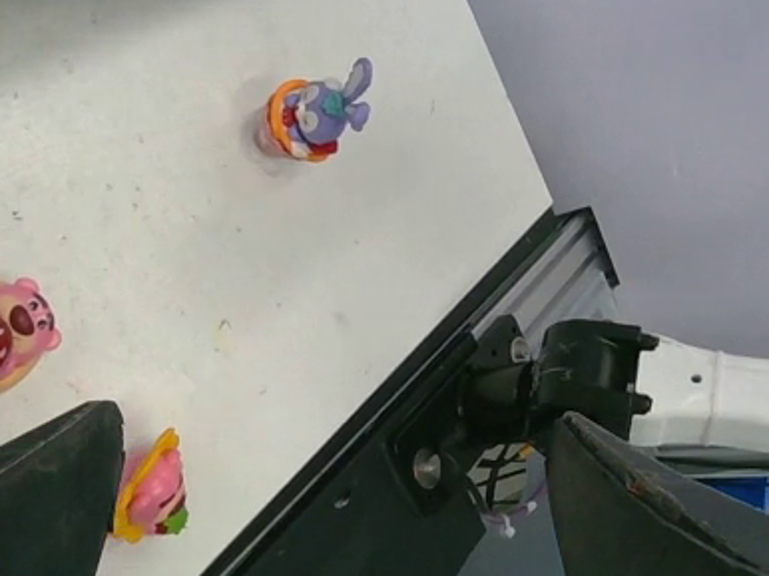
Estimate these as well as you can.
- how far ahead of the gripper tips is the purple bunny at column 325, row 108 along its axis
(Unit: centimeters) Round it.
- Around 31cm to go.
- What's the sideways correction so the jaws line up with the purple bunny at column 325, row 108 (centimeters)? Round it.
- Roughly 2cm left.
